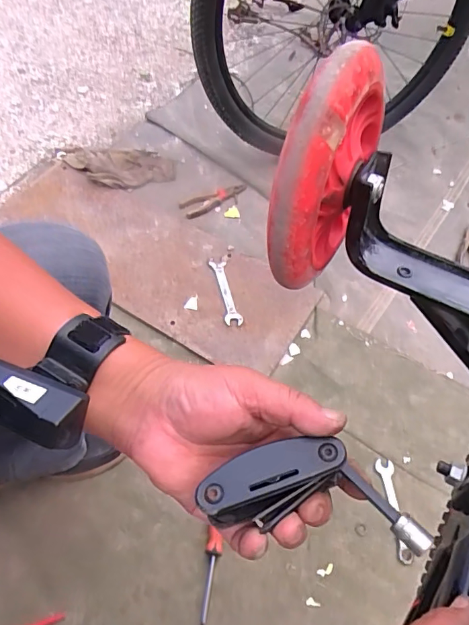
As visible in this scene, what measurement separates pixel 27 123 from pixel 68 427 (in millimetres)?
1277

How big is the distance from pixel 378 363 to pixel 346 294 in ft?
0.519

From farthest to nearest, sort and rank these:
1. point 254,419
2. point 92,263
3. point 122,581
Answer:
1. point 122,581
2. point 92,263
3. point 254,419

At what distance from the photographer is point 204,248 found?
1.002 m

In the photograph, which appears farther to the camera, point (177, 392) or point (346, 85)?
point (177, 392)

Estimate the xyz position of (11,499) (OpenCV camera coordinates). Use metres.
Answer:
(-0.359, 0.302, 0.741)

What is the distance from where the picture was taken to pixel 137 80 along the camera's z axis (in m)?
1.387

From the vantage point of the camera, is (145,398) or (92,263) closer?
(145,398)

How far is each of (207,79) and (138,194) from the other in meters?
0.311

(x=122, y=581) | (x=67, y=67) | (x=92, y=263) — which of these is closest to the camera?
(x=92, y=263)

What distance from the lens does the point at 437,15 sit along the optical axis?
37.14 inches

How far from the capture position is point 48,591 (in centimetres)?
66.4

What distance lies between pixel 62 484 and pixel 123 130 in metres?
0.924

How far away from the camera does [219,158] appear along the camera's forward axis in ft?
3.897

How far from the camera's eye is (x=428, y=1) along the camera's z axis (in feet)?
2.996

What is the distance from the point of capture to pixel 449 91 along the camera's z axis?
1.255 meters

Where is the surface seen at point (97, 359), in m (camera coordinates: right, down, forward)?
(-0.087, 0.030, 0.291)

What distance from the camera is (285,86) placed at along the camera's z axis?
121.9cm

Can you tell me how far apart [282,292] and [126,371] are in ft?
2.197

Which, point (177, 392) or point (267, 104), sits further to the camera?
point (267, 104)

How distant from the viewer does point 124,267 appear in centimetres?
100.4

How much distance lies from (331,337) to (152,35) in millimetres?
1292

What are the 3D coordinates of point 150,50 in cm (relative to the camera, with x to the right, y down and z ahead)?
(-27.9, -86.8, 151.4)
